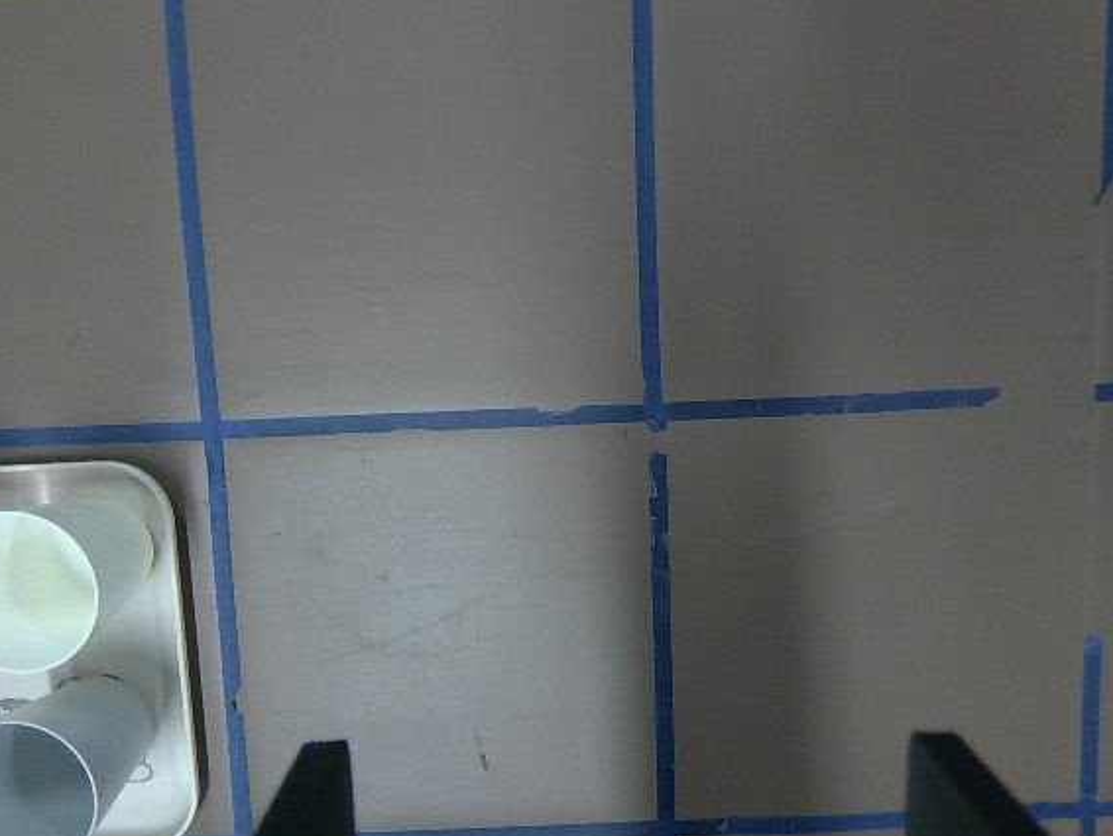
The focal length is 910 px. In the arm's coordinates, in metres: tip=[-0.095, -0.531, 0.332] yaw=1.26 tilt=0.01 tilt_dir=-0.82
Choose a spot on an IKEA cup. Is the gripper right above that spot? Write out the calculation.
IKEA cup: at (30, 779)
Where the gripper would land: (579, 464)
Error right in the picture: about -0.280 m
Error up in the picture: about -0.150 m
Picture right, in the arm's axes = (cos(yaw), sin(yaw)) = (cos(1.26), sin(1.26)) = (0.306, 0.952)
Picture up, in the arm's axes = (-sin(yaw), cos(yaw)) = (-0.952, 0.306)
Move = error right * picture right + error up * picture up = -0.280 * (0.306, 0.952) + (-0.150) * (-0.952, 0.306) = (0.057, -0.312) m
Target = tip + move = (-0.095, -0.531) + (0.057, -0.312) = (-0.038, -0.843) m
Distance to move = sqrt(0.057^2 + (-0.312)^2) = 0.317 m
Lined up (within 0.02 m)? 0.317 >= 0.02, so no
